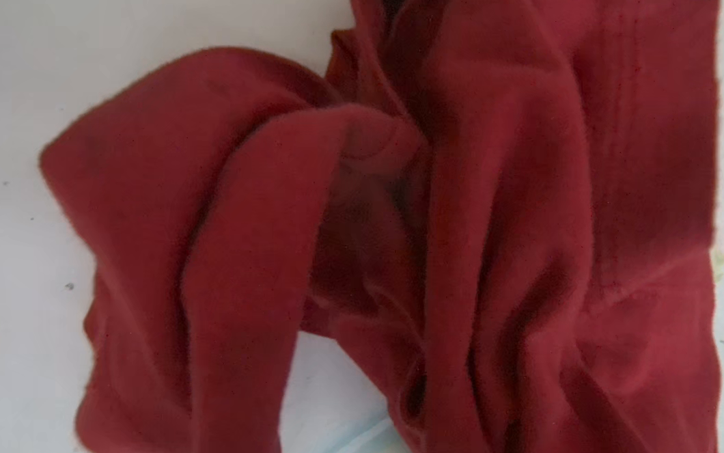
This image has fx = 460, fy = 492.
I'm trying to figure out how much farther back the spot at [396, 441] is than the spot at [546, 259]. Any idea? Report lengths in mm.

71 millimetres more distance.

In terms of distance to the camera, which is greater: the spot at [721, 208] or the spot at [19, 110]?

The spot at [721, 208], by depth.

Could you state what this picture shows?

The picture shows a rumpled dark red fabric item resting on a whitish surface.

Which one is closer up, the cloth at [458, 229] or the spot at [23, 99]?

The cloth at [458, 229], it seems.

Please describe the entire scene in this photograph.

A dark red piece of fabric lies crumpled on a pale, whitish surface. It has several deep folds, and part of it extends to the left in a folded flap. Lines of stitching are visible on the right side of the fabric.

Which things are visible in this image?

A red fabric item and a pale surface beneath it are visible.

